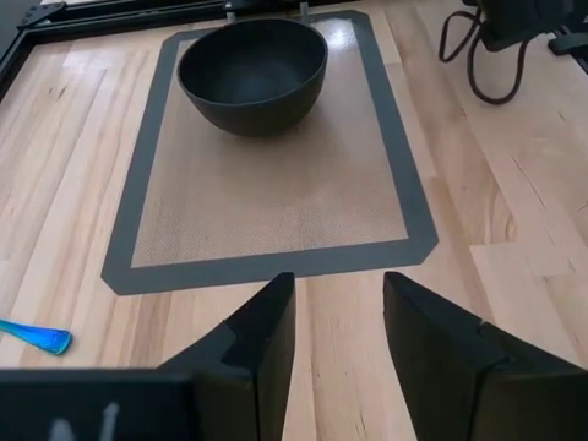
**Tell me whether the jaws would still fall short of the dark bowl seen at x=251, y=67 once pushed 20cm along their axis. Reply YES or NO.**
YES

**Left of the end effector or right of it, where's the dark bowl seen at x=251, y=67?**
Left

